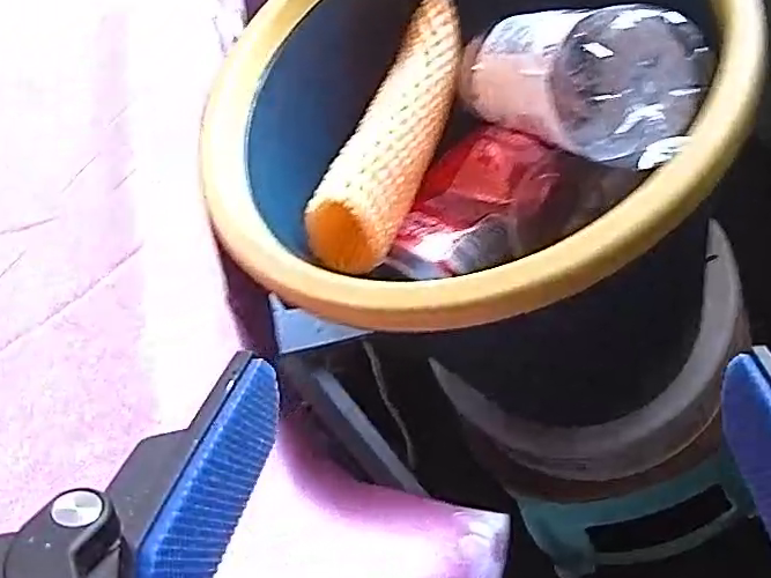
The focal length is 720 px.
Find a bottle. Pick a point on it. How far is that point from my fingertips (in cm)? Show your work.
Where the fingertips would meet: pixel (497, 382), depth ≈ 12.9 cm
Bottle: pixel (609, 87), depth ≈ 25.2 cm
Ahead = object depth - fingertip depth = 25.2 - 12.9 = 12.3 cm
Right of the fingertips ≈ 4.1 cm
Down from the fingertips ≈ -7.2 cm
Distance = √(ahead² + right² + down²) = √(12.3² + 4.1² + (-7.2)²) = 14.8 cm
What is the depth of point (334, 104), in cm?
36.2
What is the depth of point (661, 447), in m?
0.45
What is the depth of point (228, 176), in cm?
27.1
